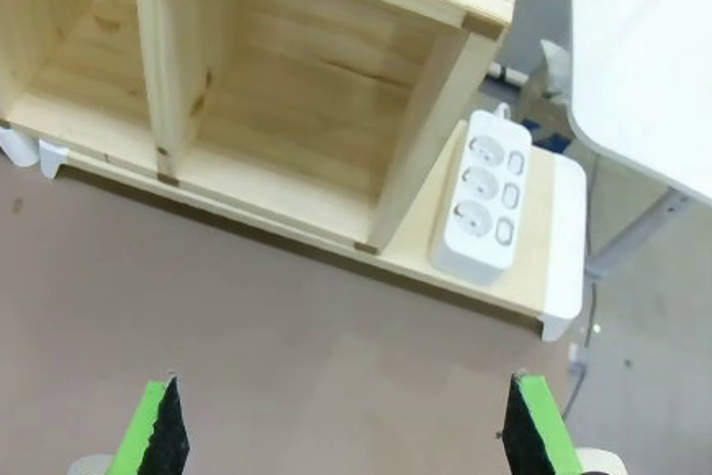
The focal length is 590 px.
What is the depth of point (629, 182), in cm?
190.3
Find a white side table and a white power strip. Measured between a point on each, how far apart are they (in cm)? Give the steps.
White side table: at (689, 36), depth: about 96.7 cm
White power strip: at (482, 197), depth: about 54.2 cm
Gap in the image plane: about 65.7 cm
Depth gap = 96.7 - 54.2 = 42.5 cm
Distance = sqrt(gap in the image plane^2 + depth gap^2) = sqrt(65.7^2 + 42.5^2) = 78.2 cm
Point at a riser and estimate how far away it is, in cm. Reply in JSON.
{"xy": [562, 297], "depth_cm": 54.9}
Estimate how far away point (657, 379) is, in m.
1.577
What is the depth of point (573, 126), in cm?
77.3
